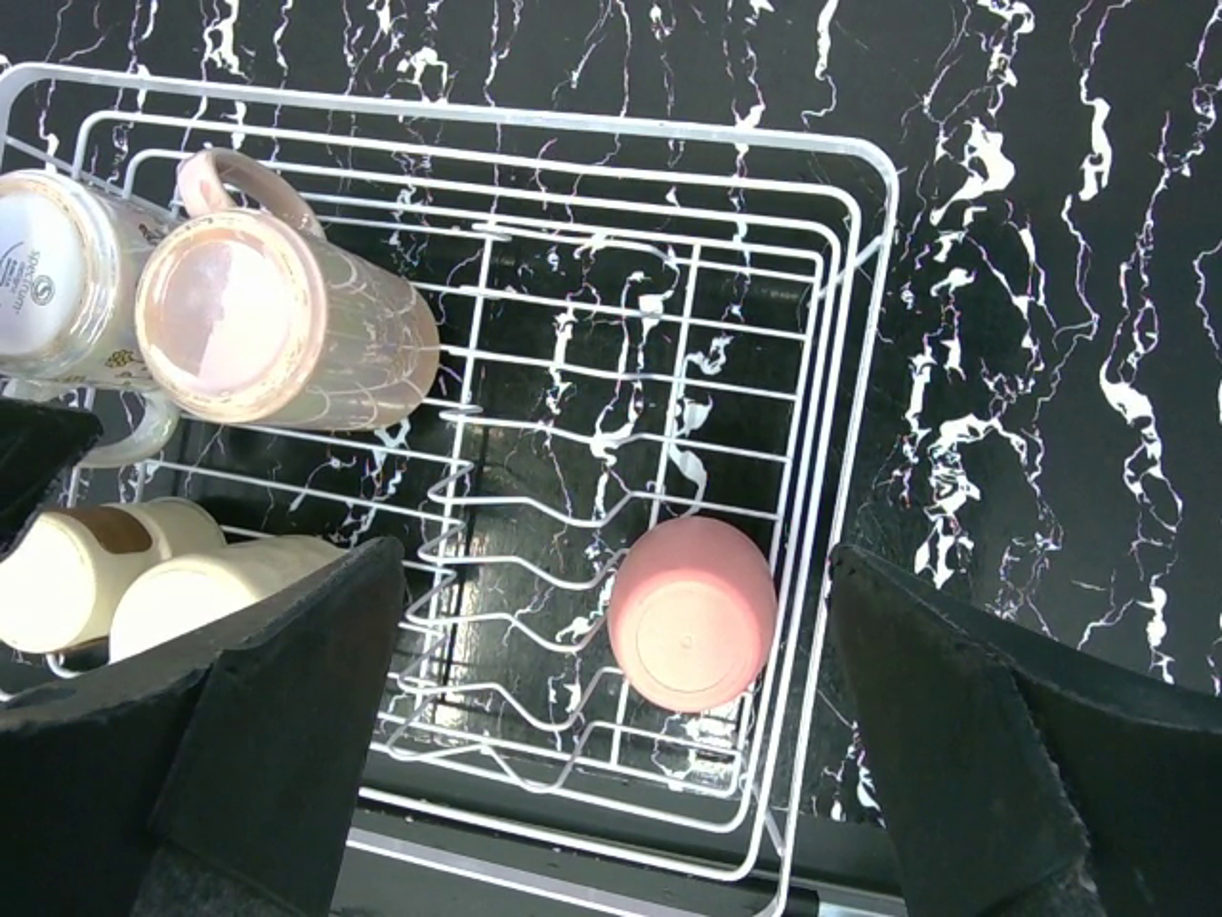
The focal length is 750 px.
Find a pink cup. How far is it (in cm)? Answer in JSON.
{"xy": [694, 597], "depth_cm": 26.8}
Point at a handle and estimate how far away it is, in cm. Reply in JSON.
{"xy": [214, 167], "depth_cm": 31.2}
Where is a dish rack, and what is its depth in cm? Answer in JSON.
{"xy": [655, 291], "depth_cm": 40.6}
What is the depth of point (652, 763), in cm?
39.9
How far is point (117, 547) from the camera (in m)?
0.35
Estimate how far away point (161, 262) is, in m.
0.29
